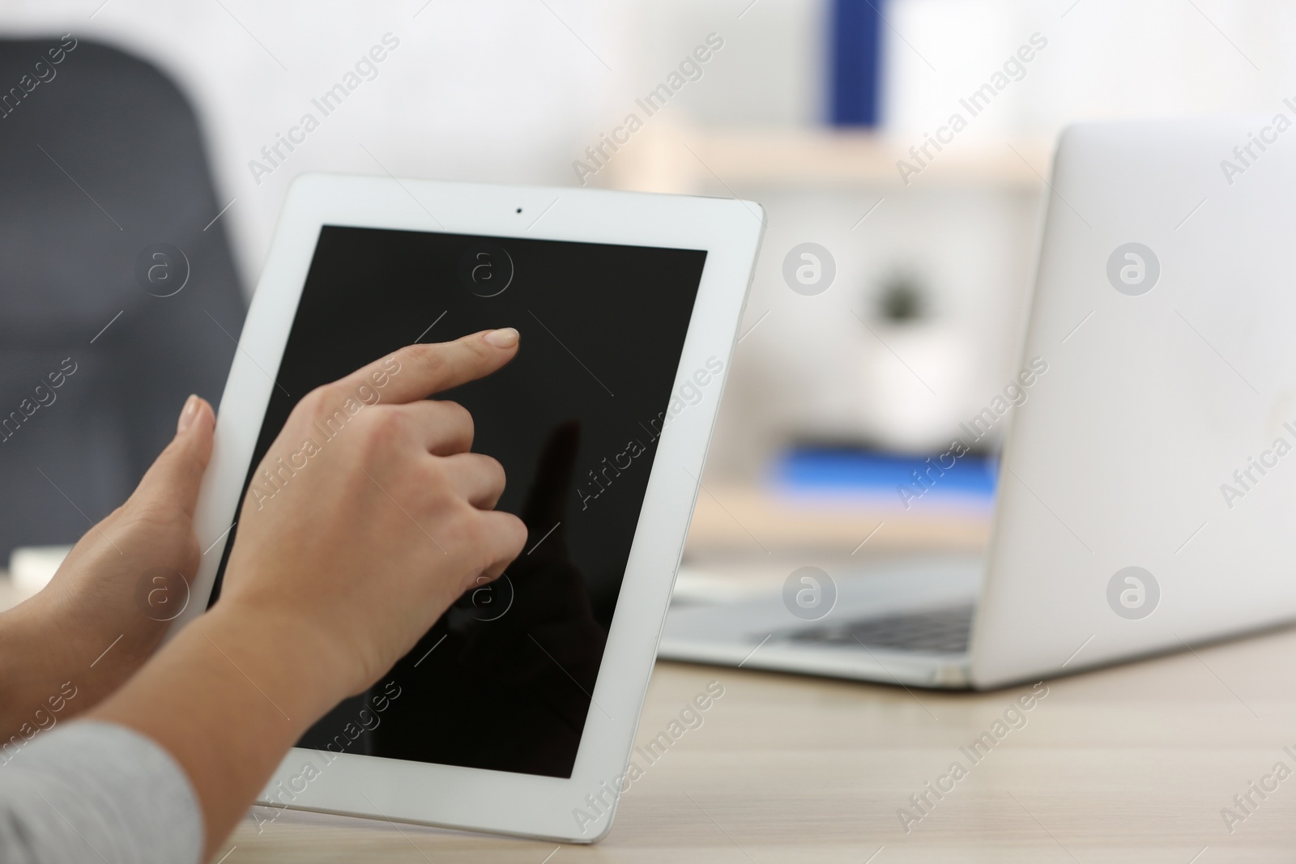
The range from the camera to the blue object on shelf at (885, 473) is 1.619 m.
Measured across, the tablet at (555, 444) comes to 0.174 m.
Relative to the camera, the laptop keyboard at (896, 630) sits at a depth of 0.778 m.
